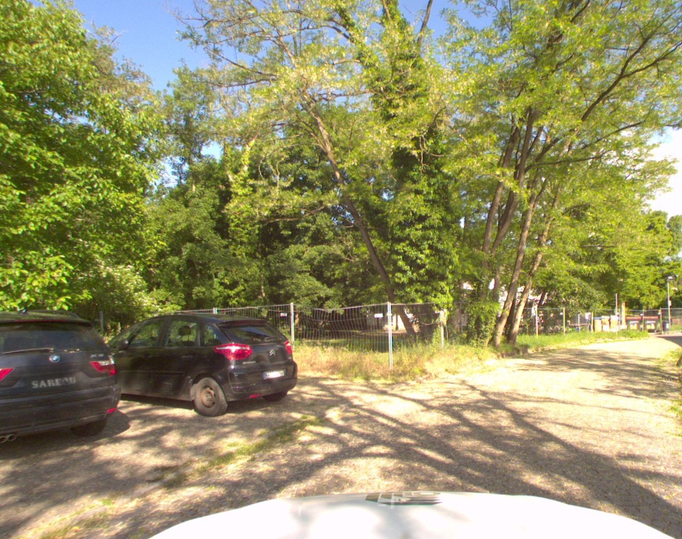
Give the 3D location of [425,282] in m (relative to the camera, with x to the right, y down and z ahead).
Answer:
(2.89, 0.44, 15.18)

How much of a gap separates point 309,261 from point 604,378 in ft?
80.4

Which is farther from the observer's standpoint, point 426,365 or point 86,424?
point 426,365

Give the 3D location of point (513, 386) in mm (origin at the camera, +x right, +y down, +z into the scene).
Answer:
(3933, 2613, 9827)

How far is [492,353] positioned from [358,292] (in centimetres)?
1557

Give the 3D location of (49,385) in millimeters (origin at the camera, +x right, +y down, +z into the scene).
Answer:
(-3200, 1296, 5441)

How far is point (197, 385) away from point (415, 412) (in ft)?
12.0

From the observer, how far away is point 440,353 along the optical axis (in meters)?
14.7

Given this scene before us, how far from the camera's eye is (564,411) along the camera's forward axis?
274 inches

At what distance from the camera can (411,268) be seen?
15.2 m

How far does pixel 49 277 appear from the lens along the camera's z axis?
1243 centimetres

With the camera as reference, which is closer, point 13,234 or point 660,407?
point 660,407

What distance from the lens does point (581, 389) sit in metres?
9.18

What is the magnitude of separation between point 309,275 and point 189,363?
2477cm

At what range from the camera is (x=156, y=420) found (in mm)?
7360

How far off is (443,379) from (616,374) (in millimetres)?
4767

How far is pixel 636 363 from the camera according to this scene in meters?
13.9

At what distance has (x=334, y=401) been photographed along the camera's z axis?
348 inches

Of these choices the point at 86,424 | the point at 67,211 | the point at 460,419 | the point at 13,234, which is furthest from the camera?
the point at 67,211

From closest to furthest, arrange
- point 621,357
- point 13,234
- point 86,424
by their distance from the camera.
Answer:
point 86,424 < point 13,234 < point 621,357

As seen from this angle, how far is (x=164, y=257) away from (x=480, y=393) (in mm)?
24702

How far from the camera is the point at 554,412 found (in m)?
6.95

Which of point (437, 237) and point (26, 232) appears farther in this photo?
point (437, 237)
